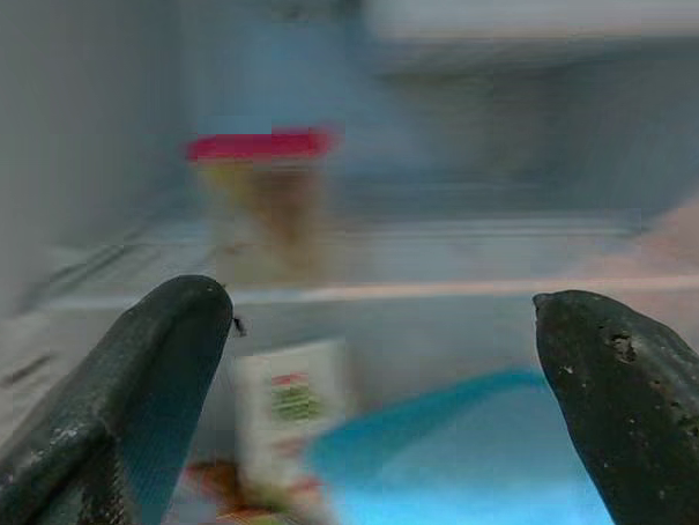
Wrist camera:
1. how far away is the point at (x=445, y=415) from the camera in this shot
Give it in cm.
27.8cm
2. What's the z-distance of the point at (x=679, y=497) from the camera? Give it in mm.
61mm
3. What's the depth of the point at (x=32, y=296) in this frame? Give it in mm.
225mm
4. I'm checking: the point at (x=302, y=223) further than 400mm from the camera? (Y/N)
N
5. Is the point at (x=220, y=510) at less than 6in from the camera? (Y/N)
N
